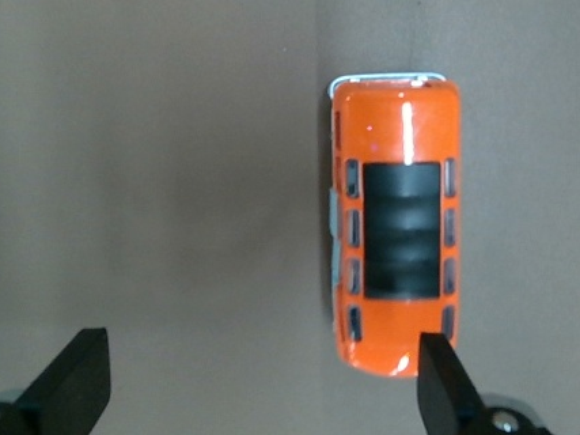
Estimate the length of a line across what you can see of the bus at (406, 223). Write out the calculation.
True size: about 5.0 cm
Opposite edges: (330, 225), (459, 223)
Apparent size = sqrt((459 - 330)^2 + (225 - 223)^2) = 129 px
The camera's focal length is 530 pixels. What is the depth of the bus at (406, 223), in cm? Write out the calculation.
Depth = focal length * true size / apparent size = 530 * 5.0 / 129 = 20.5 cm
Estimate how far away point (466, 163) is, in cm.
23.6
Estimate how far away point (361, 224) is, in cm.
19.6
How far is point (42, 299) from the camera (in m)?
0.253
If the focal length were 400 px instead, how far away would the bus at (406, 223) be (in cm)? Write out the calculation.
Depth = focal length * true size / apparent size = 400 * 5.0 / 129 = 15.5 cm
